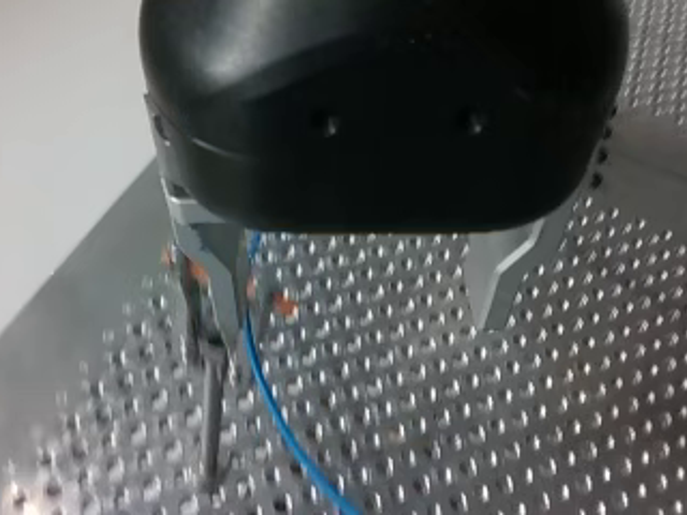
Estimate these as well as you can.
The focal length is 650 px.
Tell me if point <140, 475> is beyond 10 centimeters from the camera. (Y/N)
Y
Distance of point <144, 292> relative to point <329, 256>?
11.5 centimeters
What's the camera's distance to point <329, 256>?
41.1 centimeters
